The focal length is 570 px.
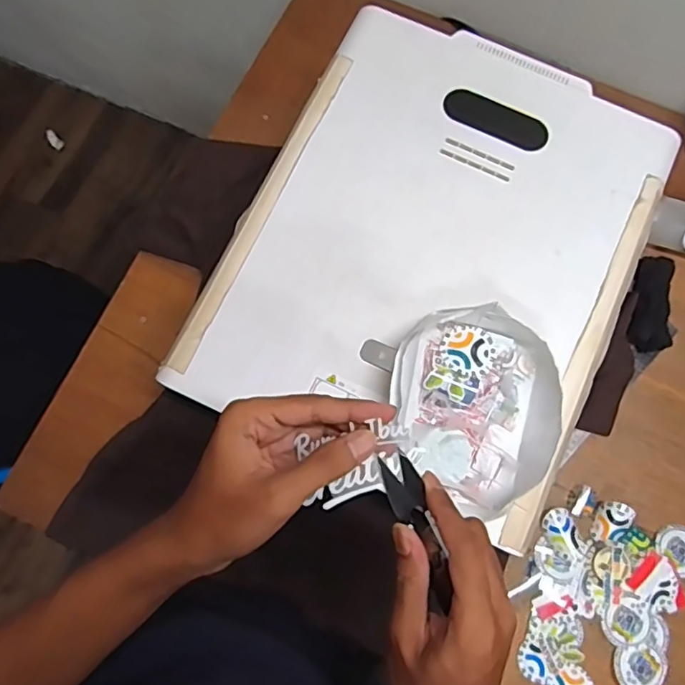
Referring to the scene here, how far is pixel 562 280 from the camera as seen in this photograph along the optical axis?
1.948ft

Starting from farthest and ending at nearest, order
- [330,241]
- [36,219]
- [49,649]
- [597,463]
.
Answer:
[36,219] → [597,463] → [330,241] → [49,649]

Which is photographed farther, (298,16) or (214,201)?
(298,16)

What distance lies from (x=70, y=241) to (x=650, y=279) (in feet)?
4.866

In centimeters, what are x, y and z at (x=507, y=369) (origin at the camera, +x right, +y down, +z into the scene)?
(16.3, 2.7, 56.2)

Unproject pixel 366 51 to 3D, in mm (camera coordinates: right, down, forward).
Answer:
(28, -337, 656)

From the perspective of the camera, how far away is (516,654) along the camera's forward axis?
0.671m

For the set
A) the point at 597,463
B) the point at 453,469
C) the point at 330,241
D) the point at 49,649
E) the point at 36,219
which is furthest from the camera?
the point at 36,219

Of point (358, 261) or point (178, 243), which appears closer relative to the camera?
point (358, 261)

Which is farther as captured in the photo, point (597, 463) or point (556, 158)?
point (597, 463)

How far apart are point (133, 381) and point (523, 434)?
0.491 meters

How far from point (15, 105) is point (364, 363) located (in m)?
1.661

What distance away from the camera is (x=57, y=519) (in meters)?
0.681

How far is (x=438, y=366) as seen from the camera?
55.8 centimetres

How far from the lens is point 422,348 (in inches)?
22.37

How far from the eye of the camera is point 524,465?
54.3 centimetres

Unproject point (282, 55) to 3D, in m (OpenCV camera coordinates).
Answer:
(-0.087, -0.416, 0.823)

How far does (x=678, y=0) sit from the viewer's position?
0.783 meters

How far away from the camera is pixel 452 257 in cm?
60.1

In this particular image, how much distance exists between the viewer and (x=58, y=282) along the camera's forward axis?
4.014ft

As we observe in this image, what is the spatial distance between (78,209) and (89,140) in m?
0.248

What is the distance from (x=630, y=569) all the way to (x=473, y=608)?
1.567 ft

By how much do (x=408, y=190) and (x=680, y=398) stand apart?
448 mm
